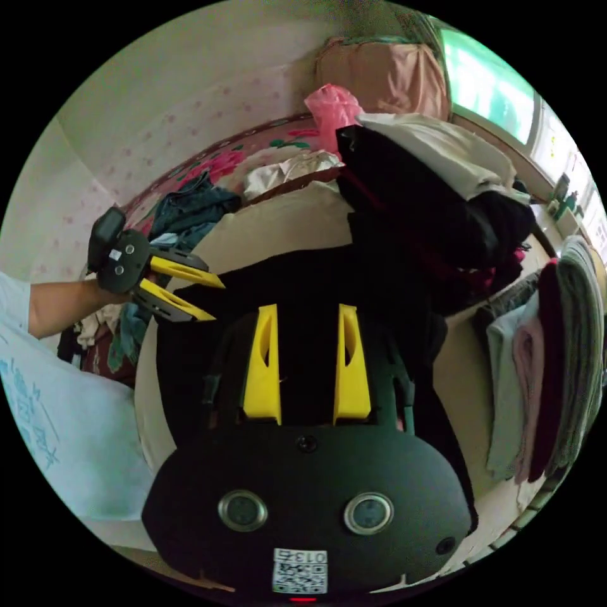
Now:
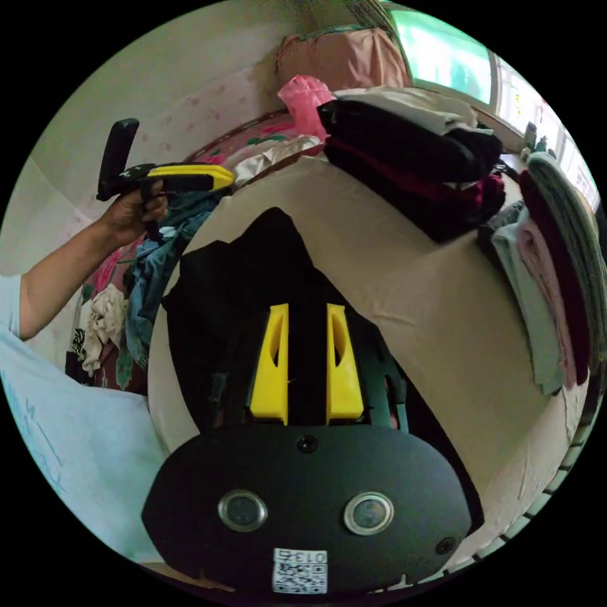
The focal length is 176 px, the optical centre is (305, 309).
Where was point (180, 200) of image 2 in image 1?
[188, 201]
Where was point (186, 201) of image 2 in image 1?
[194, 204]
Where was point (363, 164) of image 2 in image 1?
[374, 209]
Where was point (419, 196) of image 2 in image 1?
[425, 267]
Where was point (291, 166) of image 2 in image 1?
[300, 191]
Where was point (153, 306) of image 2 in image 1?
[148, 311]
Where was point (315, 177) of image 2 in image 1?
[321, 212]
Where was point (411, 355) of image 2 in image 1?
hidden
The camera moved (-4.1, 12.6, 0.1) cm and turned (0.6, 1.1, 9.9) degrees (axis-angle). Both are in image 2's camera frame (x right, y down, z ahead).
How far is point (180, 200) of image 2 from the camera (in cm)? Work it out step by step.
Same point in image 1: (188, 201)
Lens distortion: too large to triangulate
Estimated depth: about 64.4 cm
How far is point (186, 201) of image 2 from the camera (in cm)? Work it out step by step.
Same point in image 1: (194, 204)
Lens distortion: too large to triangulate
Estimated depth: about 61.4 cm
